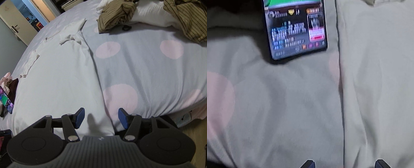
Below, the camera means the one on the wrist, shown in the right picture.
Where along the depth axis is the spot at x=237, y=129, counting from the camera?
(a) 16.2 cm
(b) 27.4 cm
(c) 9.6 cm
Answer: a
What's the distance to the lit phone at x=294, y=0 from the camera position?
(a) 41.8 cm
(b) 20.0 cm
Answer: b
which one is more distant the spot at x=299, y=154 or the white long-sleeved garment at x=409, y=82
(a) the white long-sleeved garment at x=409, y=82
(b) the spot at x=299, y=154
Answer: a
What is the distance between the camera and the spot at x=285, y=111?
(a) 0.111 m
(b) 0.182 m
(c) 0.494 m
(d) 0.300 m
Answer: b
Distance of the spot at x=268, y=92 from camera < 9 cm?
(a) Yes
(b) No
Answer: b
